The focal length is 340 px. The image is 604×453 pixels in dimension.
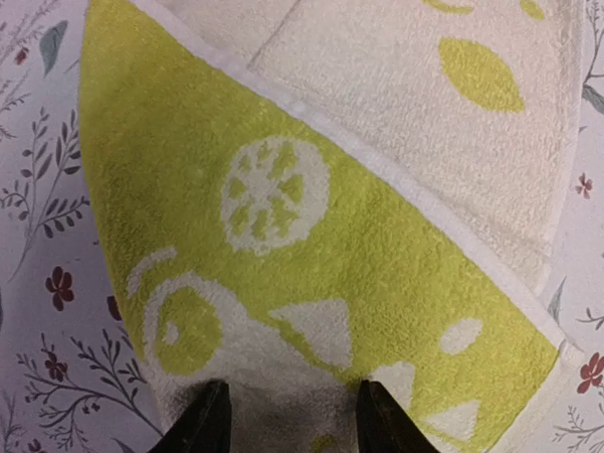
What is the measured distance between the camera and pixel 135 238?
104 millimetres

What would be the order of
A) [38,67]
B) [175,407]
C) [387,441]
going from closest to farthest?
[387,441]
[175,407]
[38,67]

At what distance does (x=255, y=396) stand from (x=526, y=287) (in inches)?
4.04

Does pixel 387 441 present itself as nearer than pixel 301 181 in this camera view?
Yes

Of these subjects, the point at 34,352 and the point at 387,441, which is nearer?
the point at 387,441

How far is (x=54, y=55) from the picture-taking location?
0.397ft

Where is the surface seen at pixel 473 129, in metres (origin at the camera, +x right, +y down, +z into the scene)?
(0.063, -0.035, 0.110)

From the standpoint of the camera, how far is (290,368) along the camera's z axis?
0.098 metres

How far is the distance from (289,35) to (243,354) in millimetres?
115

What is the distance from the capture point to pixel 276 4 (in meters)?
0.117

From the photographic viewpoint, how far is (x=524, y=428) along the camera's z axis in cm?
10.0

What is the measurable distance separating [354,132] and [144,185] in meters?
0.073

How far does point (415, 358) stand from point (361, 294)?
0.029 metres

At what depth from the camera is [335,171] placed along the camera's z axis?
0.105 m

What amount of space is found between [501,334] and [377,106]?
0.303ft

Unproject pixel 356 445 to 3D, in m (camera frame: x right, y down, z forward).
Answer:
(0.019, 0.074, 0.097)

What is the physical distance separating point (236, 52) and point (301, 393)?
0.404 ft

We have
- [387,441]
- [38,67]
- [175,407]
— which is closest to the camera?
[387,441]

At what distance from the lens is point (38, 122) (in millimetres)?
118

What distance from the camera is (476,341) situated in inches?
4.03

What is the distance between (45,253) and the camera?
113mm

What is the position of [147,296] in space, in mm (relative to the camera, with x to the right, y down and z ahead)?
(-50, 23, 101)

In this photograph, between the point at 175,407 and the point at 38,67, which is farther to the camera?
the point at 38,67
